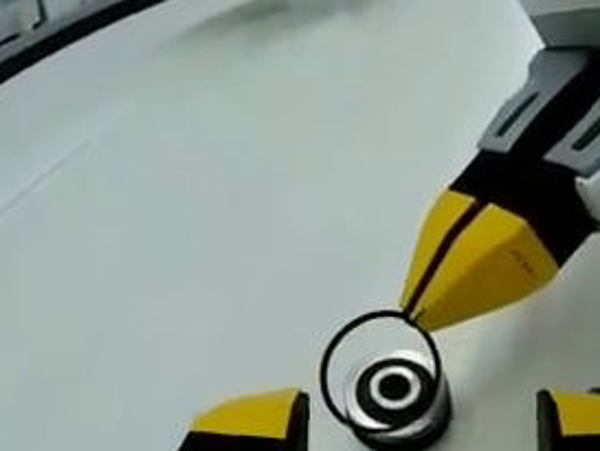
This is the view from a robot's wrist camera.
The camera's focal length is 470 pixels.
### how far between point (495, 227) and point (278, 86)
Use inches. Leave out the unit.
15.1

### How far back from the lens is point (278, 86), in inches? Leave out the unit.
18.8

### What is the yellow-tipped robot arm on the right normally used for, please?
It is normally used for picking up and moving objects.

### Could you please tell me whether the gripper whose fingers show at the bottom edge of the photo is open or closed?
The gripper at the bottom edge is open.

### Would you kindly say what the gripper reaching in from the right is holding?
A thin black ring.

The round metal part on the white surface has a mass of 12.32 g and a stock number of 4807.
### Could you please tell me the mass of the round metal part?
The round metal part has a mass of 12.32 g.

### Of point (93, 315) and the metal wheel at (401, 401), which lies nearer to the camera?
metal wheel at (401, 401)

